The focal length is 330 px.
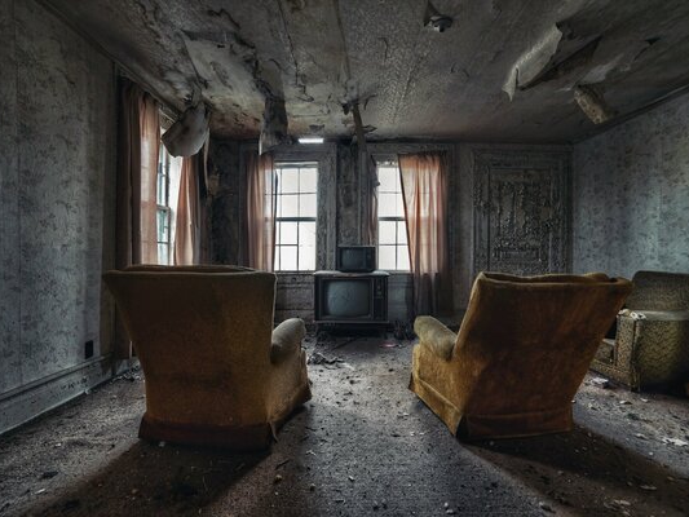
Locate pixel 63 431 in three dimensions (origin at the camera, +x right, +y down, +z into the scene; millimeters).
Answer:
(-1555, 959, 1858)

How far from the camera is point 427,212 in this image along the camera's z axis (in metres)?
4.56

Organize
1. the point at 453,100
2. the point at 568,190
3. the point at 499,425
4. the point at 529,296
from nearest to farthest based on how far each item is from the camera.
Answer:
the point at 529,296 → the point at 499,425 → the point at 453,100 → the point at 568,190

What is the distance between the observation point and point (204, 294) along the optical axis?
1.36 meters

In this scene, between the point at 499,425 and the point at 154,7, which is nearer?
the point at 499,425

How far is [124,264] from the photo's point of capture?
2635mm

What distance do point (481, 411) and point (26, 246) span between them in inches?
108

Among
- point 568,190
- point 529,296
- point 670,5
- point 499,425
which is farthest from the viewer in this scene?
point 568,190

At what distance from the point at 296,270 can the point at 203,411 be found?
10.6 feet

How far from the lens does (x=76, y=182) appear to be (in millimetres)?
2351

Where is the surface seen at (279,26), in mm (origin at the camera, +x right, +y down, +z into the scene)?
(-447, -1619, 2298)

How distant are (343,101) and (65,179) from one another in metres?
2.51

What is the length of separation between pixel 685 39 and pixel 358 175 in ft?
10.8

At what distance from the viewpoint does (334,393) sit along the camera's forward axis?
238 cm

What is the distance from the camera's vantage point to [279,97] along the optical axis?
3371 millimetres

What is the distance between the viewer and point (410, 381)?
2400 mm

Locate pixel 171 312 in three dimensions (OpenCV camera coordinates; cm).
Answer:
(-73, 23, 141)

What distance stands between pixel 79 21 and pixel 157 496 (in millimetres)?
2935

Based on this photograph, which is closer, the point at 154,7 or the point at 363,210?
the point at 154,7

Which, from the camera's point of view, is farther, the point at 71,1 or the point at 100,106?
the point at 100,106

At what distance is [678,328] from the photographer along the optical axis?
2306 millimetres

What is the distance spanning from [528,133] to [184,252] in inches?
179

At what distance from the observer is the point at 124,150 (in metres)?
2.69
